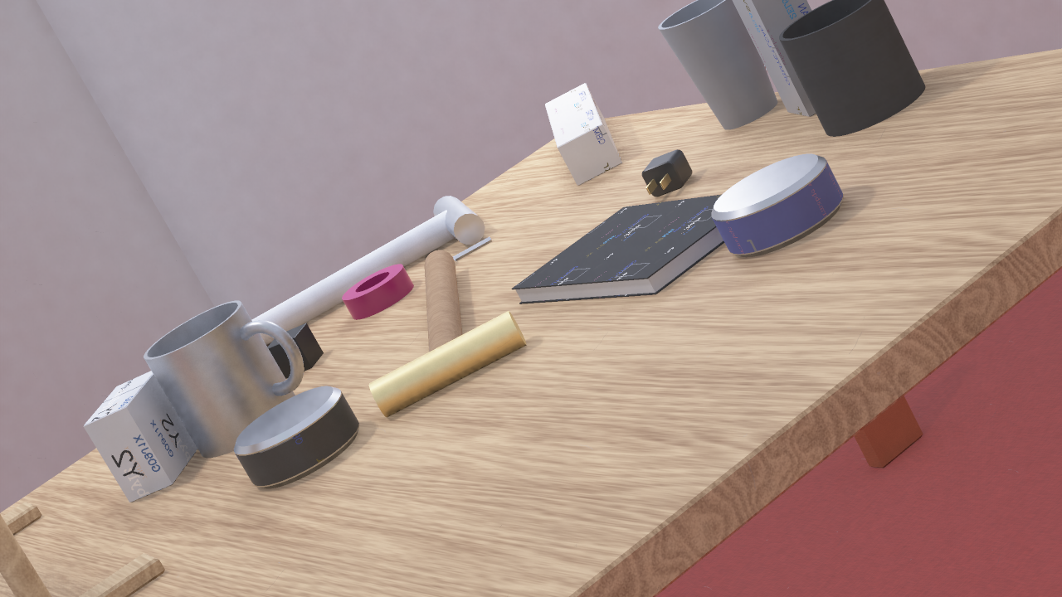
Measure how far the charger near (666, 173) and the book near (628, 254) are from each other. Measure in cm. Number only.
17
Find the distance between the box near (141, 437) and the spot at (706, 507). Measure in cm. Number only.
64
Depth estimate for the can near (296, 437), please. Measure in cm. Number only.
160
Pick the farther one: the box near (141, 437) or the spot at (134, 28).
spot at (134, 28)
Ranking the spot at (706, 507) and the charger near (666, 173) by distance from the camera, which comes out farther?
charger near (666, 173)
Please report the distance between the lens and the book near (628, 254). Measure in cm. Number only.
166
Along the optical axis, what's the offset from the spot at (738, 223) to the spot at (226, 79)? Measure in cm. Number only.
406
